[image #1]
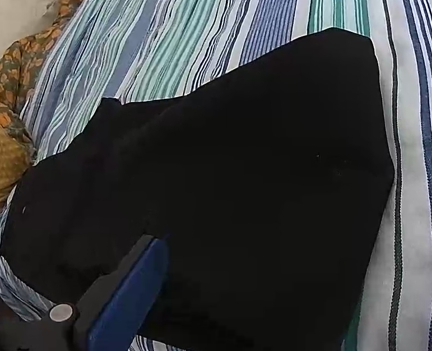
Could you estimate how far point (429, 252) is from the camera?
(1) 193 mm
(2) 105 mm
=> 2
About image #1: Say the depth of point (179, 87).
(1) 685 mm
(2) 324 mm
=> 2
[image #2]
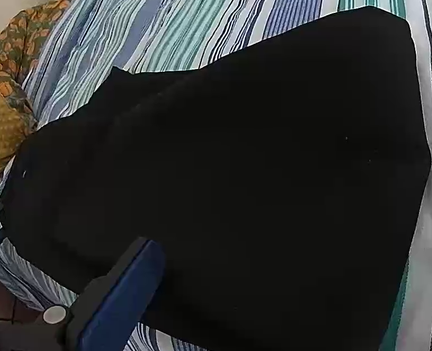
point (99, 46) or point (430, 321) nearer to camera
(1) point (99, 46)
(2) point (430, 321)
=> 2
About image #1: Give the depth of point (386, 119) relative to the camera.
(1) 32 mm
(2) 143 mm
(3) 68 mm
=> 2
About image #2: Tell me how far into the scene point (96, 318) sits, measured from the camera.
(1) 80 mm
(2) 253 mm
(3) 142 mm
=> 1
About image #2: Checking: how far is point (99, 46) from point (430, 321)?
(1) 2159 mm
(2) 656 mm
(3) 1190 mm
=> 2
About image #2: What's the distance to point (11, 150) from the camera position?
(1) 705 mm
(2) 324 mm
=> 1
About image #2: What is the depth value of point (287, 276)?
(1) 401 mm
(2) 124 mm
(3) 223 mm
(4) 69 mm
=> 2
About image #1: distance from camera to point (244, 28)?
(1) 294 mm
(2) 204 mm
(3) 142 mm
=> 1
